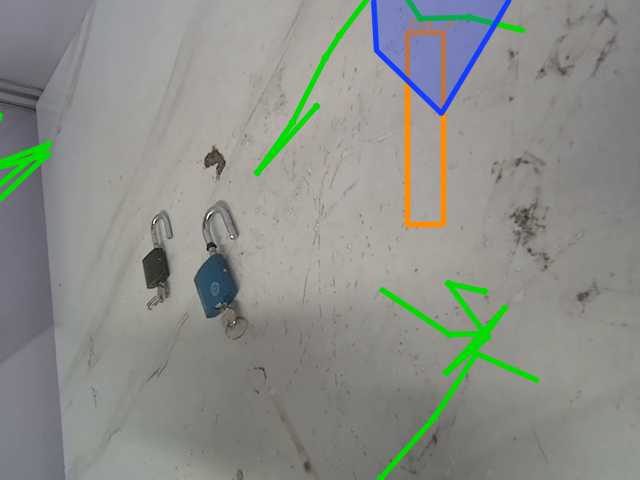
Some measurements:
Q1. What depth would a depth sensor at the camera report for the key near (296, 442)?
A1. 272 millimetres.

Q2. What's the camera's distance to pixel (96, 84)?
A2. 540 millimetres.

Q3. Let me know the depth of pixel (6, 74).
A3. 727 millimetres.

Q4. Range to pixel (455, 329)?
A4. 198 millimetres.

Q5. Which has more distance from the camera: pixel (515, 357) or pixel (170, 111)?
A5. Pixel (170, 111).

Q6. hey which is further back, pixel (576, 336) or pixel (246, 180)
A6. Pixel (246, 180).

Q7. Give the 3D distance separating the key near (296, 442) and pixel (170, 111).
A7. 306 millimetres.

